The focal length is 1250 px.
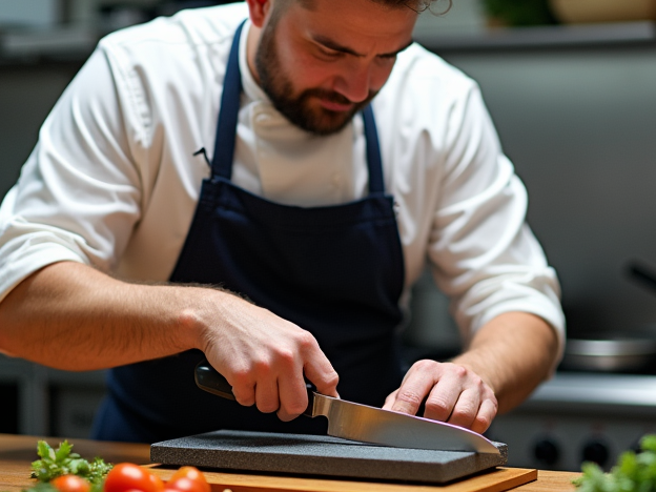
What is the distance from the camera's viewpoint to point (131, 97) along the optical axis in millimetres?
1774

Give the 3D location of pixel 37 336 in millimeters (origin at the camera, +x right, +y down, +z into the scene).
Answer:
(-365, 114, 1590)

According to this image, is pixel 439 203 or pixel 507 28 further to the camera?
pixel 507 28

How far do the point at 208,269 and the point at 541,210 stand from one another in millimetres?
1414

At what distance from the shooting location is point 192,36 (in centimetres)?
186

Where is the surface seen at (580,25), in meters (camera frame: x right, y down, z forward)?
(0.54, -0.47, 2.61)

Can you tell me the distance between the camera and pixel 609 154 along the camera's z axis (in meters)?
2.92

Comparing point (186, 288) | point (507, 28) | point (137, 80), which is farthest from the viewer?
point (507, 28)

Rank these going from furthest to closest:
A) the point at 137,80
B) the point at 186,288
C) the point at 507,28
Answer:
the point at 507,28 > the point at 137,80 > the point at 186,288

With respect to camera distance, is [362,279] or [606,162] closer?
[362,279]

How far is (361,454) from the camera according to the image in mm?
1315

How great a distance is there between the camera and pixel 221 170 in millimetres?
1773

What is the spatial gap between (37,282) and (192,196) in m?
0.29

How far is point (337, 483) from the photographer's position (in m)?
1.29

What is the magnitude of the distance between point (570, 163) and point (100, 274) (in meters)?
1.64

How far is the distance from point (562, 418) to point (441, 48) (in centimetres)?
92

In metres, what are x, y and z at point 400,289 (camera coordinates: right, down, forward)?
(0.11, 0.07, 1.90)

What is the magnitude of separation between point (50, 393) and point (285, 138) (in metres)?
1.26

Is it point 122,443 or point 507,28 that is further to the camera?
point 507,28

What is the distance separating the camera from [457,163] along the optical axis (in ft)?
6.27

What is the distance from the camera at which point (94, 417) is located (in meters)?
2.79

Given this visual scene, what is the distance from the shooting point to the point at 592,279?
9.64 feet

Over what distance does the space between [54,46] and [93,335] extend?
1.67 m
